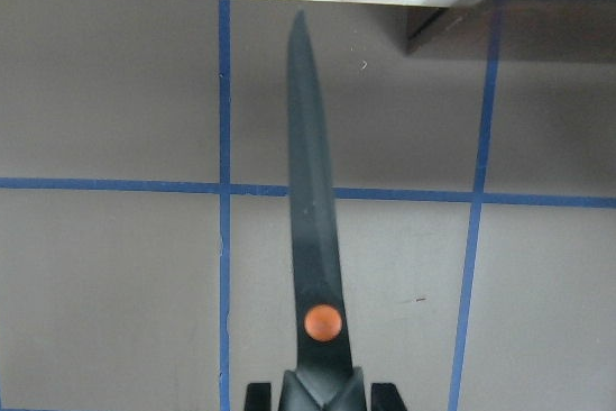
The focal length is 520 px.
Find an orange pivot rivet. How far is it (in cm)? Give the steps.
Position in the image: (323, 319)
Endpoints: (304, 323), (341, 323)
Span in the image = 341 - 304 = 37 px
True span ≈ 1.1 cm
Depth = focal length * true span / span in the image = 520 * 1.1 / 37 = 15.5 cm
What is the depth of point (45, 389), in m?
0.533
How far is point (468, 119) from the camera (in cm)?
47.6
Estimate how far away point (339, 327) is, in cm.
15.0
